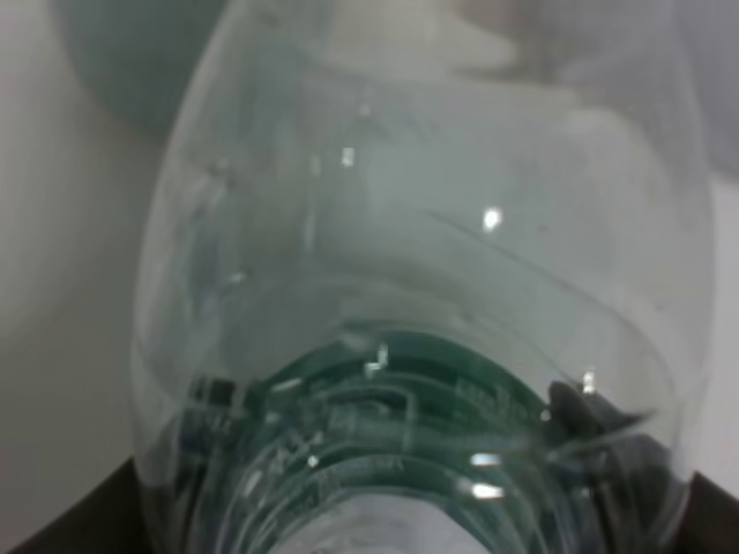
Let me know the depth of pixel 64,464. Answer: Its depth is about 16.9 centimeters.
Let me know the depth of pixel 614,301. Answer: Its depth is about 25.2 centimeters.
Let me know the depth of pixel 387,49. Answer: Its depth is about 24.7 centimeters.
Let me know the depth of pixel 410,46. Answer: Its depth is about 24.8 centimeters.
